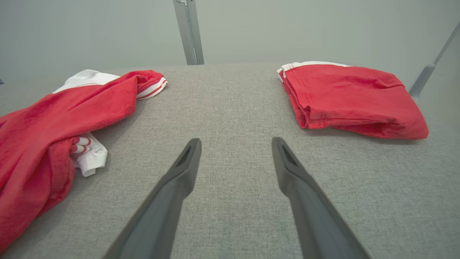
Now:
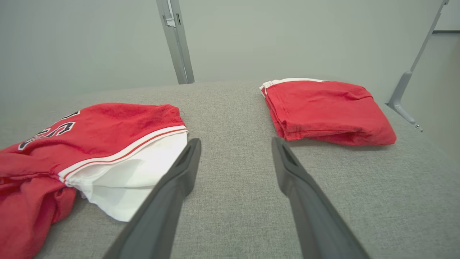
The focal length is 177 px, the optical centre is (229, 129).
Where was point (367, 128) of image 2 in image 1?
[401, 120]
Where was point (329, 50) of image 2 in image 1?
[349, 36]
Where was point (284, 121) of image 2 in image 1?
[308, 107]
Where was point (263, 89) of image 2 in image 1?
[282, 72]
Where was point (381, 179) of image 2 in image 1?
[411, 176]
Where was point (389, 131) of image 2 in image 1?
[422, 124]
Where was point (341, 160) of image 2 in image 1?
[367, 153]
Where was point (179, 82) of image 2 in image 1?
[188, 63]
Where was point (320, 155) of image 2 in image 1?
[344, 146]
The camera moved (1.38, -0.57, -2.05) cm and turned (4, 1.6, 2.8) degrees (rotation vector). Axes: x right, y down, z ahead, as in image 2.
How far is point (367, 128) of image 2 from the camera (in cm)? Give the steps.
Same point in image 1: (401, 120)
Lens distortion: too large to triangulate
Depth by eye ≈ 22.0 cm
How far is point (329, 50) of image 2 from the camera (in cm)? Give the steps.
Same point in image 1: (349, 36)
Lens distortion: small
With the camera's turn undone = (349, 36) rotated by (-4, -1.6, -2.8) degrees = (334, 47)
Disparity in x = 334 − 329 = 5 px, too small to triangulate
Depth by eye ≈ 68.6 cm
